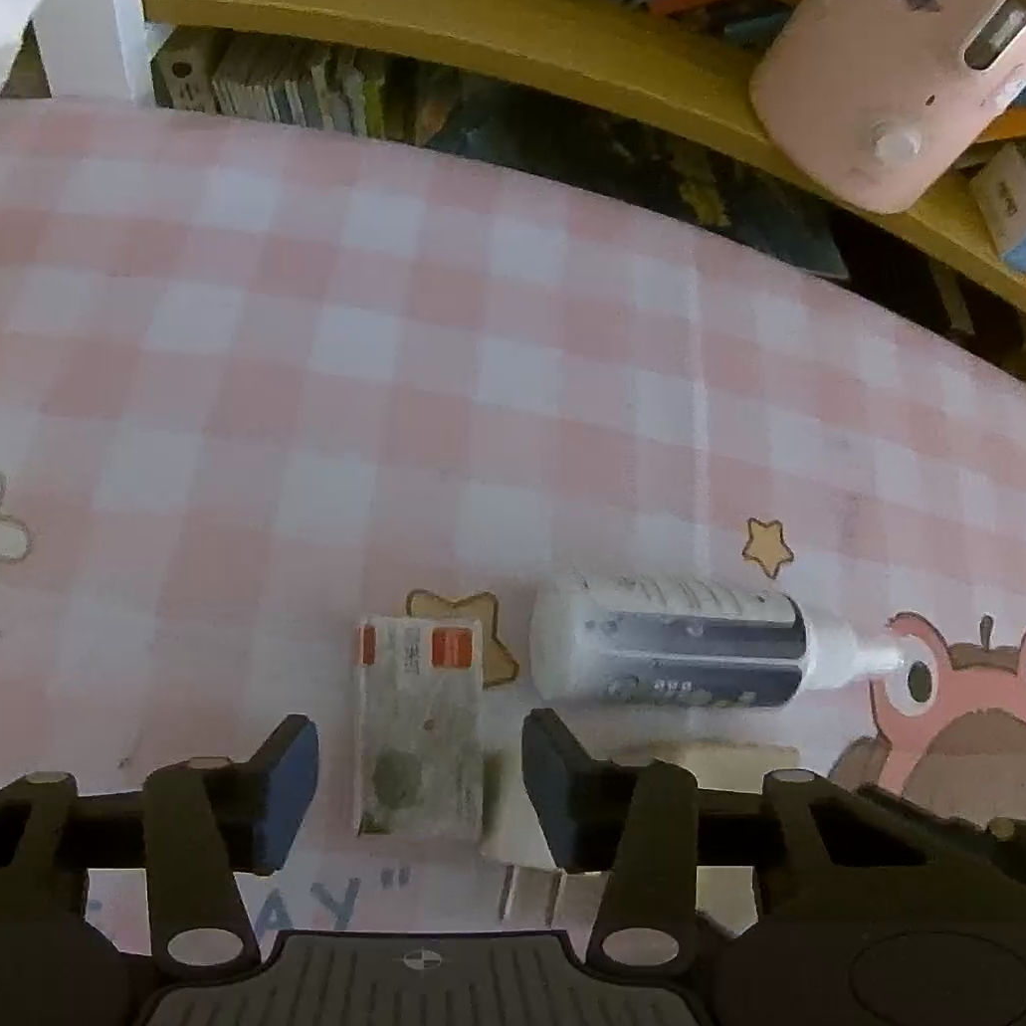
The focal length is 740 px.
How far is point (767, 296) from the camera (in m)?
0.261
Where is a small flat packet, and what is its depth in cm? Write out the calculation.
Pixel: (419, 725)
Endpoints: (419, 839), (420, 618)
Apparent span = √((420 − 419)² + (839 − 618)²) = 221 px
True span ≈ 5.5 cm
Distance from the camera = focal length × true span / apparent span = 740 × 5.5 / 221 = 18.4 cm
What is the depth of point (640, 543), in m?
0.218
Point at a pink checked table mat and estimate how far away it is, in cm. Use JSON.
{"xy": [245, 342], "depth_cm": 21.6}
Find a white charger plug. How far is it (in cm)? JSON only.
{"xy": [510, 824], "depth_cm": 16.7}
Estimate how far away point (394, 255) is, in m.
0.235
